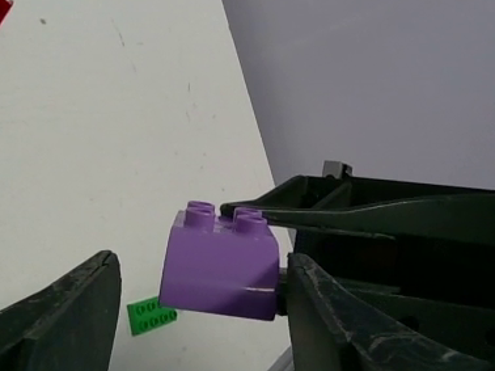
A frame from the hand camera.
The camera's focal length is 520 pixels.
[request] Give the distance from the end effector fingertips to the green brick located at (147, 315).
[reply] 40.7 cm
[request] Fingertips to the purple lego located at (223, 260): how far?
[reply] 0.6 cm
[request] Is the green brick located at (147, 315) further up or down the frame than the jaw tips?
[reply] down
